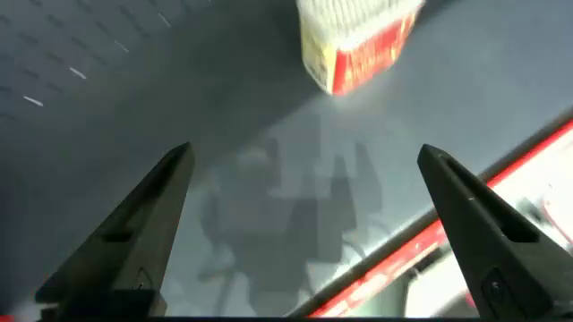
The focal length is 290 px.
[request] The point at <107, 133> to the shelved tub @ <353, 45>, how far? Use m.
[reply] I'd say 0.247 m.
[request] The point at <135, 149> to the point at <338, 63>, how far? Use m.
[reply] I'd say 0.206 m.
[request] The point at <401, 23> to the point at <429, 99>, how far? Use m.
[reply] I'd say 0.076 m.
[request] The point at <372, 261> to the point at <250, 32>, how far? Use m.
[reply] I'd say 0.248 m.
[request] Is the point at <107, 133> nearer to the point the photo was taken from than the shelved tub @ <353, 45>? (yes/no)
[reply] no
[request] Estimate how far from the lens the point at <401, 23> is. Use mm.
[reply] About 215 mm.
